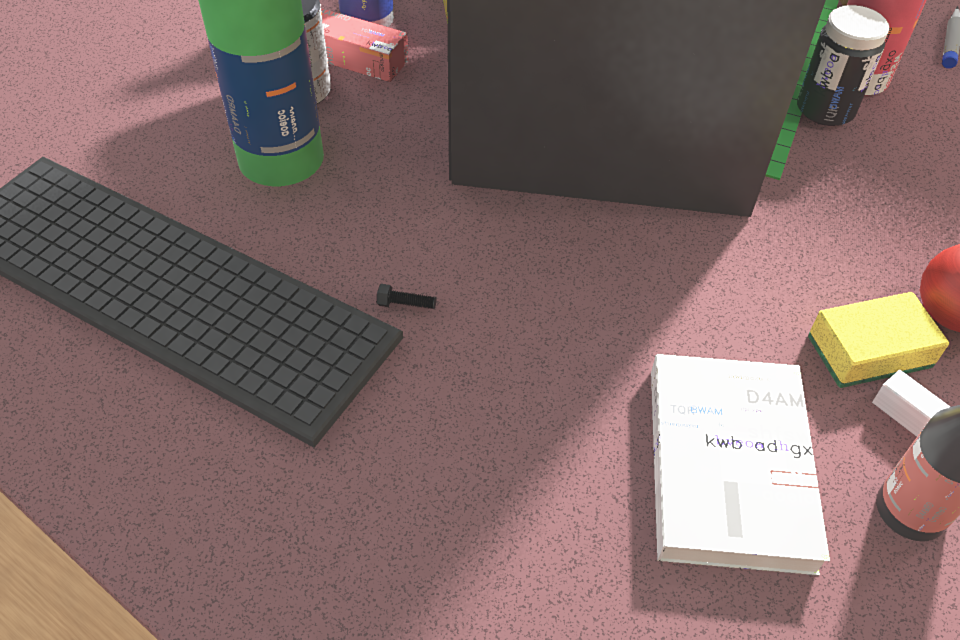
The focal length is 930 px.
How far is the keyboard seen at column 189, row 300 from me, looking through this camera? I need it in centimeters. Digits only.
82.0
From where this photo was taken, how far away is the jar seen at column 842, row 65? I need it in centimeters. Digits only.
94.4
Determine whether the marker seen at column 952, row 41 is located at a distance greater than 270 cm from the camera.
No
Depth reading at the book seen at column 734, row 466? I need it in centimeters. Digits only.
71.6
the surface at column 331, row 76 or the surface at column 58, row 201 nearer to camera
surface at column 58, row 201
How far is the surface at column 153, row 335 from where the picture was taken? I need it in centimeters. Digits only.
79.5
